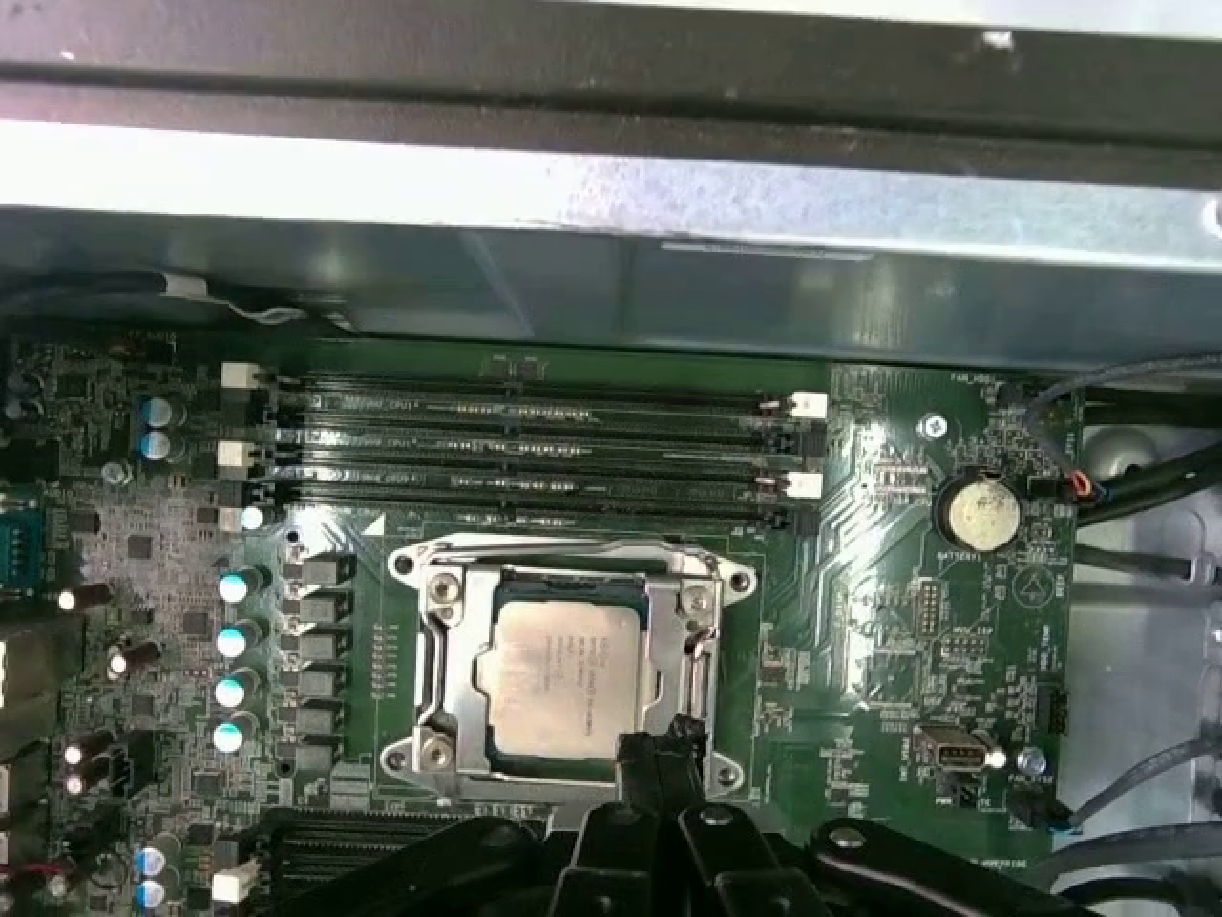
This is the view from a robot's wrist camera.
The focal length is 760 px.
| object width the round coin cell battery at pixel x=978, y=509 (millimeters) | 24 |
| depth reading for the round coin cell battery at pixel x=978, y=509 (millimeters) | 210 |
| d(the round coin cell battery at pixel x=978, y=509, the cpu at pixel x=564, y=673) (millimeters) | 124 |
